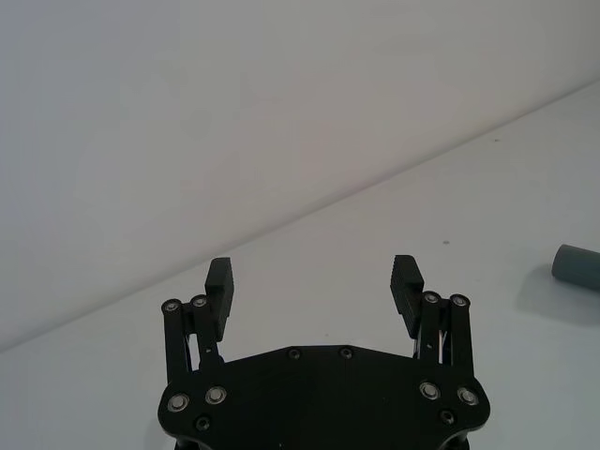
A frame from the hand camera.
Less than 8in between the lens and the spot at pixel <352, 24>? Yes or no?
No.

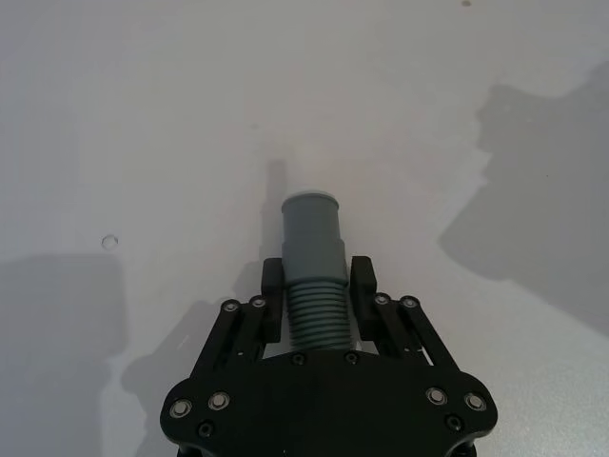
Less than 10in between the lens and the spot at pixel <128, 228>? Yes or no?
Yes.

